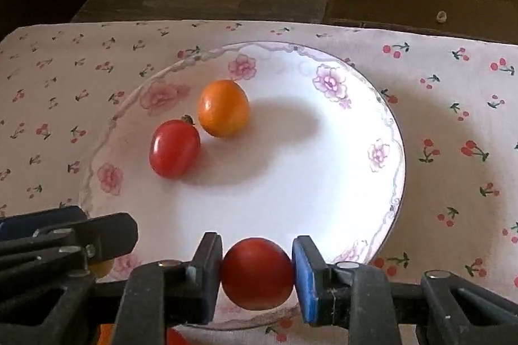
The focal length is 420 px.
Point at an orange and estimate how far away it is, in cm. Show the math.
Pixel: (223, 108)
Endpoints: (223, 80), (223, 136)
Size in pixels = 136 − 80 = 56 px
Actual size ≈ 3.5 cm
Distance = focal length × actual size / size in pixels = 420 × 3.5 / 56 = 26.2 cm
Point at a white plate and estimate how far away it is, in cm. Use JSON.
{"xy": [317, 163], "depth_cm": 25.0}
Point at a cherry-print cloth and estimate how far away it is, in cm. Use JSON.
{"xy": [514, 196], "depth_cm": 21.5}
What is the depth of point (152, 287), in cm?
8.6
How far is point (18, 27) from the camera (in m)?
0.469
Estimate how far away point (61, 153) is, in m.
0.303
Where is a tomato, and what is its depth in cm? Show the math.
Pixel: (257, 272)
Endpoints: (257, 237), (257, 309)
Size in pixels = 309 − 237 = 72 px
Actual size ≈ 2.3 cm
Distance = focal length × actual size / size in pixels = 420 × 2.3 / 72 = 13.4 cm
